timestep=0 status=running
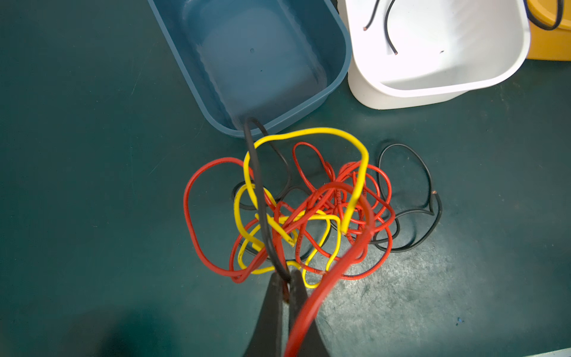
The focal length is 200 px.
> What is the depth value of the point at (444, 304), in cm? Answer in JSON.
{"value_cm": 22.9}
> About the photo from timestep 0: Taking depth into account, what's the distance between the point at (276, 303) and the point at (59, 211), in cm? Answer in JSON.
{"value_cm": 36.2}
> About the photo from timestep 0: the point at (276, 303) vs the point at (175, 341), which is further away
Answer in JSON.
{"value": "point at (175, 341)"}
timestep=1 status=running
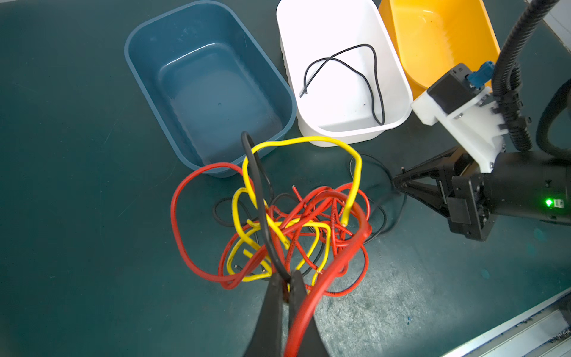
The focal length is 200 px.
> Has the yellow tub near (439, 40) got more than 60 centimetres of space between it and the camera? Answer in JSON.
{"value": false}
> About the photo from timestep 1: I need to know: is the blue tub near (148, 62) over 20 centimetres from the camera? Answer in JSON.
{"value": true}
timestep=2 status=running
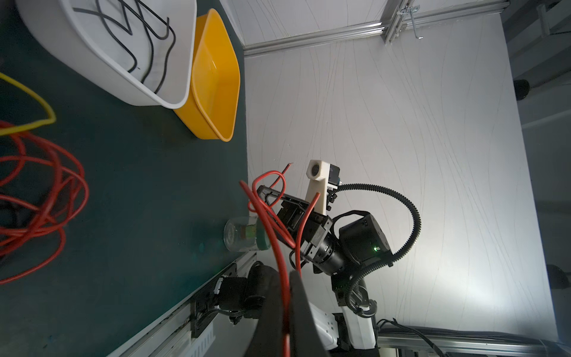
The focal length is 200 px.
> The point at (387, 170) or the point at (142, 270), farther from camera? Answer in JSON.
{"value": "point at (387, 170)"}
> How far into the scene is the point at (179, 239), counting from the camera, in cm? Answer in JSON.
{"value_cm": 35.6}
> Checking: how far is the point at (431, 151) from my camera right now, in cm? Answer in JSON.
{"value_cm": 69.1}
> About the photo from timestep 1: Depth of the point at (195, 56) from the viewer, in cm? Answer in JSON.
{"value_cm": 34.8}
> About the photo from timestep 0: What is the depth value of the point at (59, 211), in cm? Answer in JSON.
{"value_cm": 27.3}
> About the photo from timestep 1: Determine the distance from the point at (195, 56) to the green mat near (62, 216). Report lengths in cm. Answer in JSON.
{"value_cm": 29.6}
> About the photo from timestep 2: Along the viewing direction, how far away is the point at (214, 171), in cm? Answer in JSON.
{"value_cm": 49.5}
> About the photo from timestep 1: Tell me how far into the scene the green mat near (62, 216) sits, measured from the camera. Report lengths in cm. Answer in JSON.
{"value_cm": 27.2}
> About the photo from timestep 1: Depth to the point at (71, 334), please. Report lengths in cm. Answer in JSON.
{"value_cm": 23.8}
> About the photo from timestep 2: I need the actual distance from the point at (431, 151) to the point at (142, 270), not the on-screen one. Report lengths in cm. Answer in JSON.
{"value_cm": 84.6}
